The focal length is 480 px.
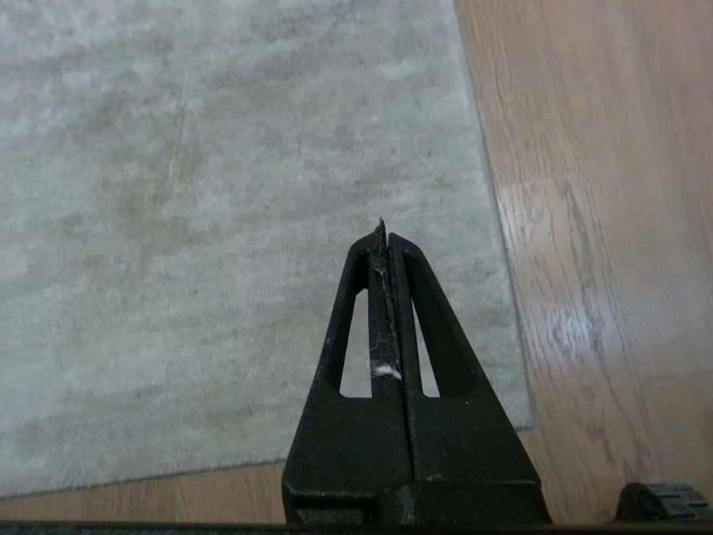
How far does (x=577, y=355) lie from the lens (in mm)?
652

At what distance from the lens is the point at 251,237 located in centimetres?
69.2

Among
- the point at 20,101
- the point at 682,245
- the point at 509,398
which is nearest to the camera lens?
the point at 509,398

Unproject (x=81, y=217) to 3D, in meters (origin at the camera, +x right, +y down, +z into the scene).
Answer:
(-0.414, -0.074, 0.705)

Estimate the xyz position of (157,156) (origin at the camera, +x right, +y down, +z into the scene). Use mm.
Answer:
(-304, -168, 723)

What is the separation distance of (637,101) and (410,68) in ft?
1.124

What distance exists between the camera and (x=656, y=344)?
65.2 cm

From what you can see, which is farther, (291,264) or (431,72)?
(431,72)

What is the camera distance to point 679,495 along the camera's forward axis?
0.518 meters

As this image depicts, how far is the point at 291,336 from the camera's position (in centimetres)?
66.0

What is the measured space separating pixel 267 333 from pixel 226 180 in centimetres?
23.8

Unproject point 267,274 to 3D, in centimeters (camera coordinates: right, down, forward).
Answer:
(-12.8, 1.2, 68.0)

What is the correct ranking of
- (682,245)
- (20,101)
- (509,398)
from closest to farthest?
(509,398), (682,245), (20,101)

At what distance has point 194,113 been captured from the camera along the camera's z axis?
737 millimetres

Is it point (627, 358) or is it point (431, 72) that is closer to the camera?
point (627, 358)

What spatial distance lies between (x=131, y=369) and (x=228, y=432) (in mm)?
167

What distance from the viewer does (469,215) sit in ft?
2.262

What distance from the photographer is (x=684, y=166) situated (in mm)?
704

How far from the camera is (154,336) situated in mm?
668

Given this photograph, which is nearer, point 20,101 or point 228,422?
point 228,422

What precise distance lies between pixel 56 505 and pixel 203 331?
31.5 centimetres

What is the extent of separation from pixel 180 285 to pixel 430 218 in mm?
372

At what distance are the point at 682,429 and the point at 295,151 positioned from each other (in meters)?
0.650
